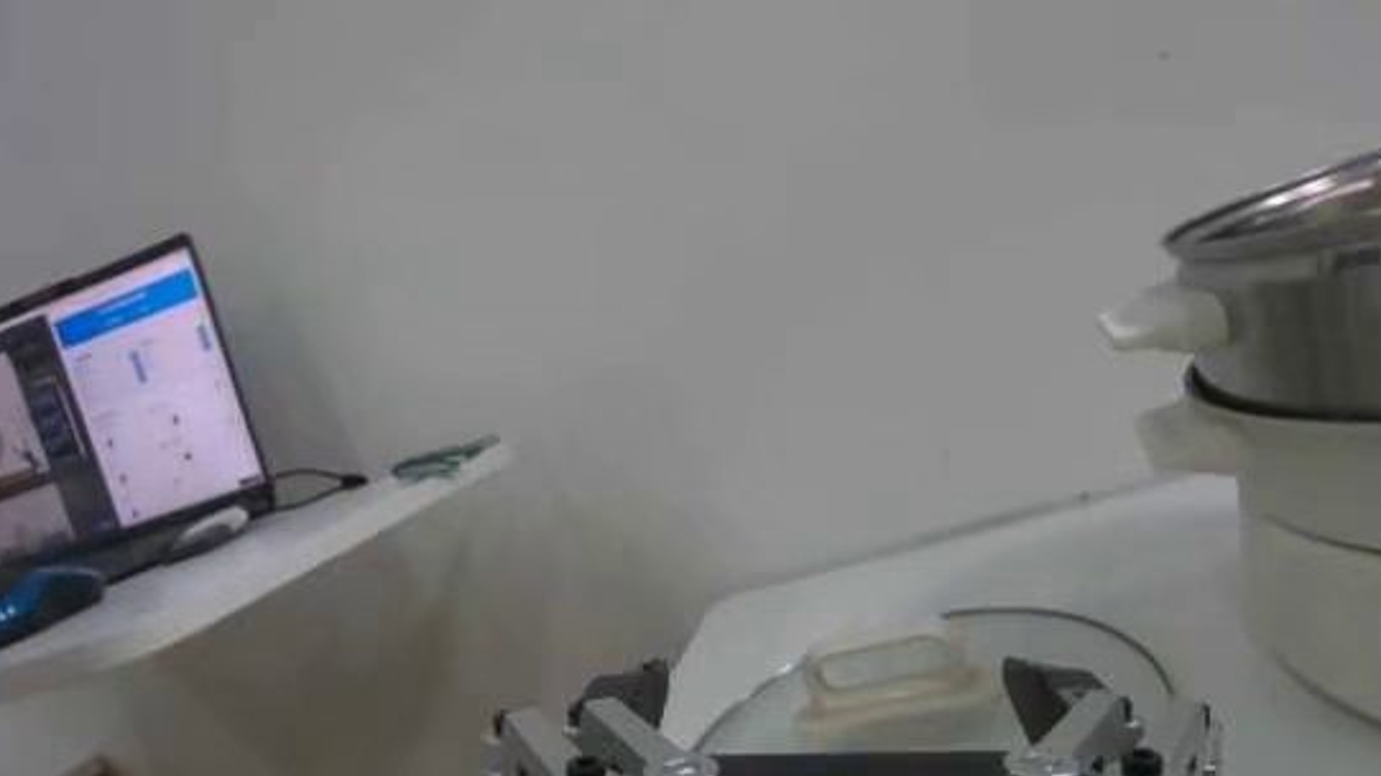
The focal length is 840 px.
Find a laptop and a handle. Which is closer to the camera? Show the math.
Laptop: at (113, 445), depth ≈ 76.7 cm
Handle: at (1175, 320), depth ≈ 36.0 cm
Compare the depths: 36.0 < 76.7
Answer: handle
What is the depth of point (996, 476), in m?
0.727
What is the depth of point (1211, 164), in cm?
63.1
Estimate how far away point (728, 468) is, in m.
0.763
